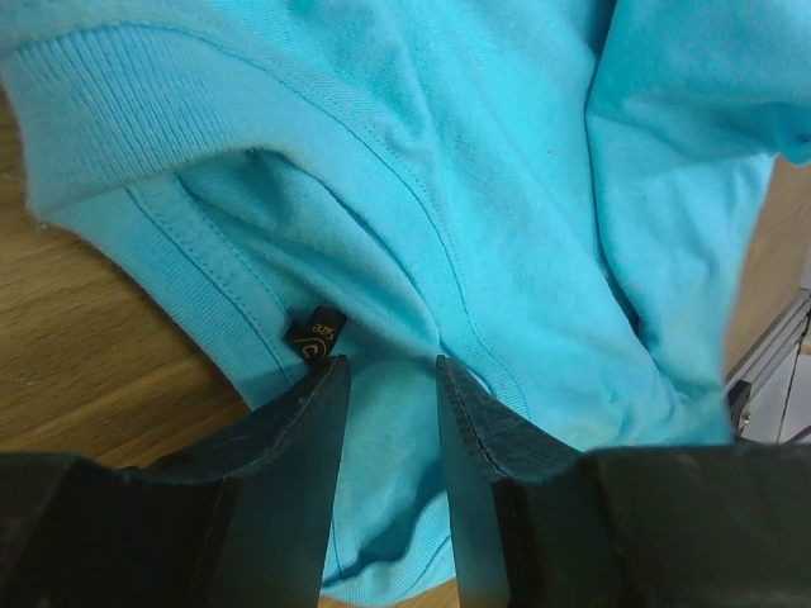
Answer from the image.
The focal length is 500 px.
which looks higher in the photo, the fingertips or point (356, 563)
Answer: The fingertips are higher in the photo.
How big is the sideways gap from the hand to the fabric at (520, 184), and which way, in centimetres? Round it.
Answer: 4 cm to the right or so.
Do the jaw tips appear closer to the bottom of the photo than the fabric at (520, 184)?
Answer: Yes.
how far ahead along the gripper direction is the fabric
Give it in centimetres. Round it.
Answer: Something like 6 cm.
